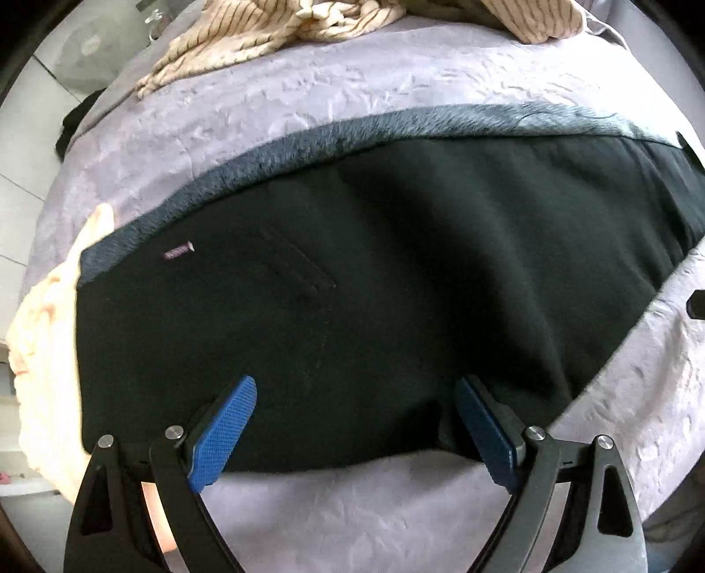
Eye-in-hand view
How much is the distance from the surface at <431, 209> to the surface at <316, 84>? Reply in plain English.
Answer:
Close to 182 mm.
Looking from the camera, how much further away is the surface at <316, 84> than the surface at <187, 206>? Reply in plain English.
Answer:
Something like 40 mm.
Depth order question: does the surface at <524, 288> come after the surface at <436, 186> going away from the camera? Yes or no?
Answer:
No.
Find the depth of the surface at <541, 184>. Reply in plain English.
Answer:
142 mm from the camera.
